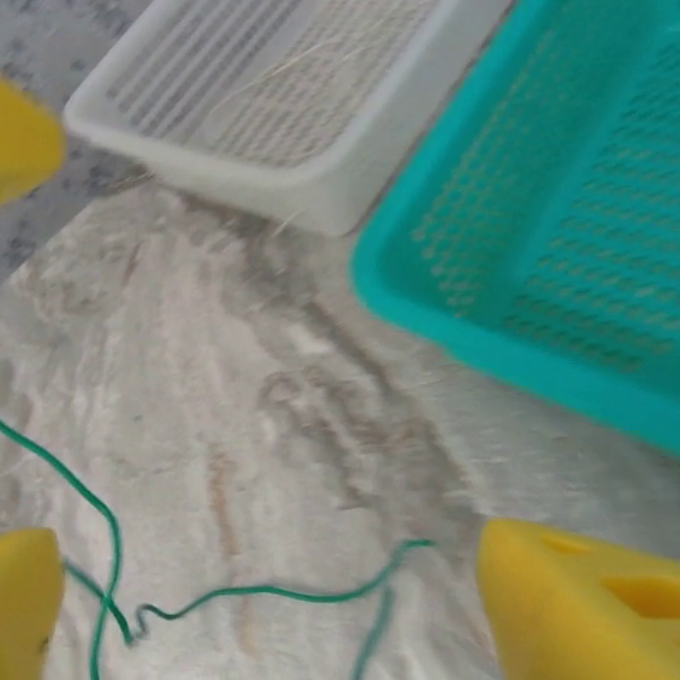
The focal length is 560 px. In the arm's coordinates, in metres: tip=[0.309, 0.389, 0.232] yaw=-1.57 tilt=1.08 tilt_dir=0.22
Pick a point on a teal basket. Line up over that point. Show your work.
Teal basket: at (539, 241)
Spot straight below the gripper: (439, 649)
Gap right in the picture ~ 0.099 m
Gap up in the picture ~ 0.209 m
Picture right, in the arm's axes = (cos(yaw), sin(yaw)) = (cos(-1.57), sin(-1.57)) = (0.001, -1.000)
Picture up, in the arm's axes = (-sin(yaw), cos(yaw)) = (1.000, 0.001)
Move = gap right * picture right + gap up * picture up = 0.099 * (0.001, -1.000) + 0.209 * (1.000, 0.001) = (0.209, -0.099) m
Target = tip + move = (0.309, 0.389) + (0.209, -0.099) = (0.518, 0.290) m
Distance to move = sqrt(0.209**2 + (-0.099)**2) = 0.231 m
Lined up before the move (within 0.02 m)? 0.231 >= 0.02, so no
